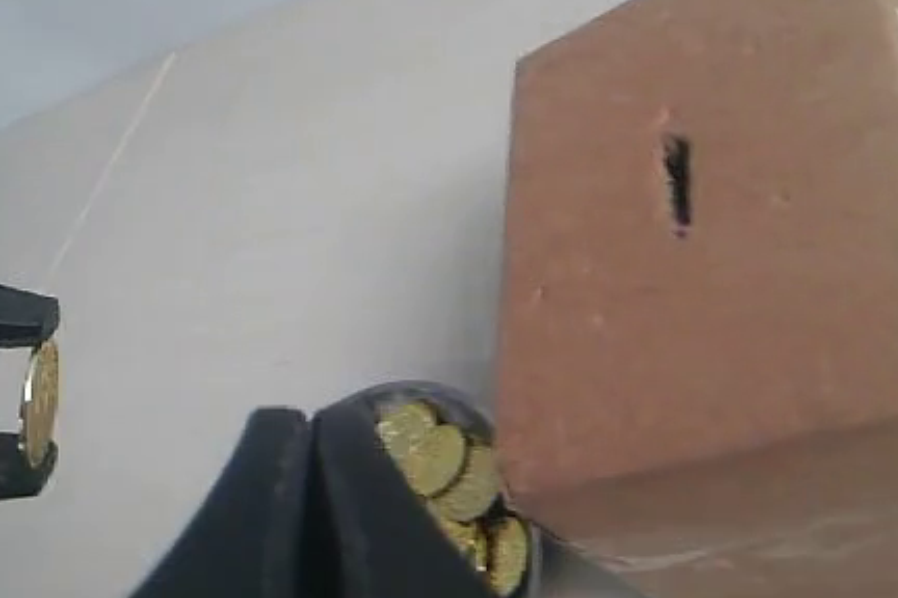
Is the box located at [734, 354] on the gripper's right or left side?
Right.

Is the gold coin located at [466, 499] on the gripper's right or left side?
Right.

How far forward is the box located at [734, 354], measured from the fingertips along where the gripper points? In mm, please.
135 mm.

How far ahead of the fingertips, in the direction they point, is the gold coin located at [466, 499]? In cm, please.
25.7 cm.

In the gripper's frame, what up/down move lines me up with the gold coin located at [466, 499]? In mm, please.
196 mm down.

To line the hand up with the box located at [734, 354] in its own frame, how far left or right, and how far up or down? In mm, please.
114 mm right; 59 mm down.

